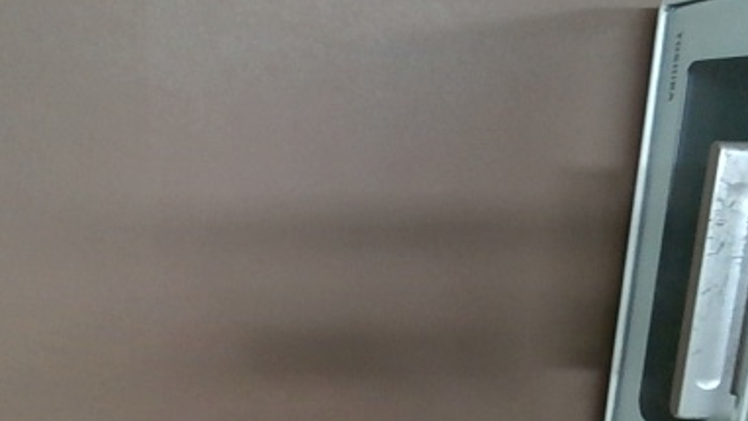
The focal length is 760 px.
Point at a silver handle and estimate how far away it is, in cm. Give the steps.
Pixel: (743, 167)
Opposite edges: (701, 417), (747, 143)
Size in the image = √((747 − 701)² + (417 − 143)²) = 278 px
Physical size ≈ 13.2 cm
Distance from the camera = focal length × physical size ÷ size in the image = 760 × 13.2 ÷ 278 = 36.1 cm
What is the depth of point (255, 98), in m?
0.527
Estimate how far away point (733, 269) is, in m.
0.348
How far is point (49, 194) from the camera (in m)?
0.547
